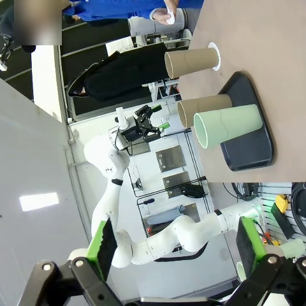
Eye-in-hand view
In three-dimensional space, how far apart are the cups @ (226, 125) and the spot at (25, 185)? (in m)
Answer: 2.51
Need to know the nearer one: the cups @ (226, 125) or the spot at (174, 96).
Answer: cups @ (226, 125)
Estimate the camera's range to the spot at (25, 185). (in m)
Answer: 2.37
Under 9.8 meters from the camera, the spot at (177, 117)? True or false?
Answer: true
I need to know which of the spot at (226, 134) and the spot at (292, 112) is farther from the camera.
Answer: spot at (226, 134)
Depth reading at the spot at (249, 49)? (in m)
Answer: 0.48
